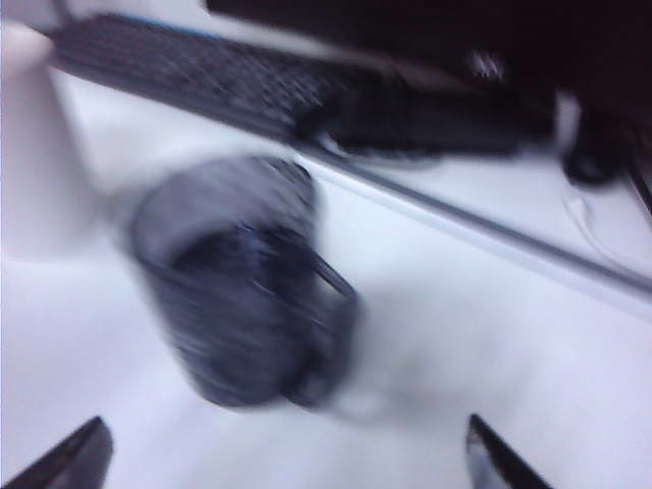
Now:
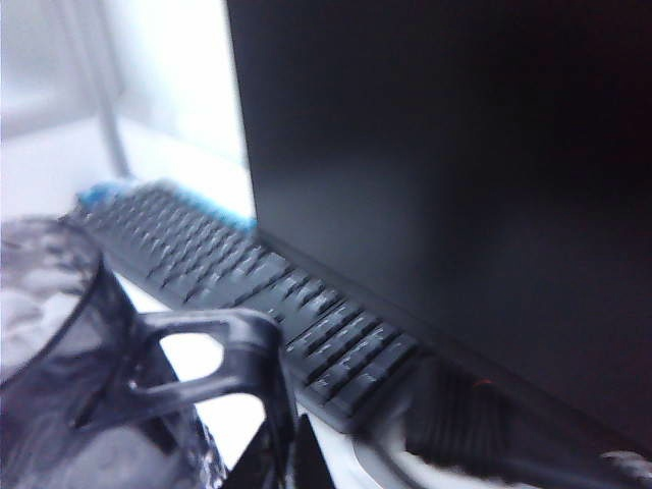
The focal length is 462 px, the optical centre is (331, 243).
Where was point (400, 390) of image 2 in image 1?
[328, 109]
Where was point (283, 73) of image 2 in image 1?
out of view
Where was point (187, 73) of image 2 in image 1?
out of view
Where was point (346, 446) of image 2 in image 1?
[288, 151]
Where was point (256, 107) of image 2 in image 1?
out of view
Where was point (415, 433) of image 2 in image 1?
[339, 126]
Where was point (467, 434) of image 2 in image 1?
[377, 119]
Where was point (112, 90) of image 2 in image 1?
out of view
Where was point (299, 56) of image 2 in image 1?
out of view
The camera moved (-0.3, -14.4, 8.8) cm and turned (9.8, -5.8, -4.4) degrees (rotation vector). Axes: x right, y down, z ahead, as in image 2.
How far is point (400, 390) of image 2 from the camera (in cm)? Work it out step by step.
In image 1: (328, 109)
Lens distortion: small
Corrected for the turn = (328, 109) rotated by (-9.8, 5.8, 4.4) degrees = (381, 193)
Parallax in y = 193 - 390 = -197 px
Pixels from centre = 193 - 243 = -50 px
Depth = (focal length * move down - pixels from centre * move ahead) / parallax = (462 * (-14.4) - (-50) * 8.8) / (-197) = (-6652.8 - (-440)) / (-197) = -6212.8 / (-197) = 31.5 cm
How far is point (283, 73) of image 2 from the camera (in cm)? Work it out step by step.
In image 1: out of view, so can't triangulate
Estimated depth ~ 25.7 cm
